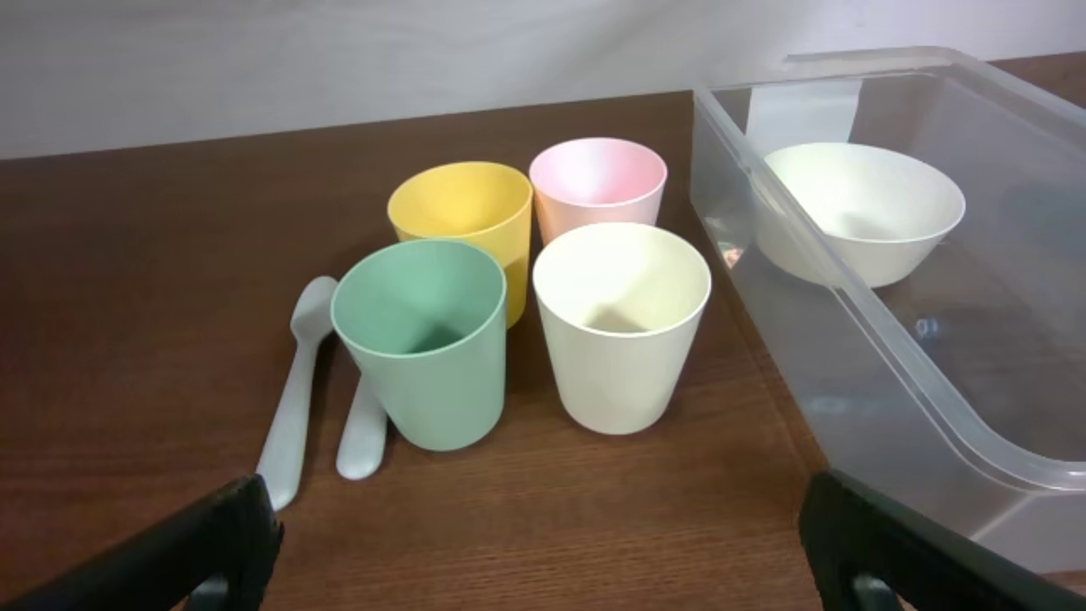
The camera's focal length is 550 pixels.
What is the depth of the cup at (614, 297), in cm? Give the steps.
Real size ≈ 9.9 cm
Opposite edges: (571, 417), (642, 224)
Apparent size = sqrt((642 - 571)^2 + (417 - 224)^2) = 206 px
Depth = focal length * real size / apparent size = 550 * 9.9 / 206 = 26.4 cm
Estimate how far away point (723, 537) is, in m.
0.235
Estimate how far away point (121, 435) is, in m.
0.295
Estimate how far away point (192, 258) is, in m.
0.414
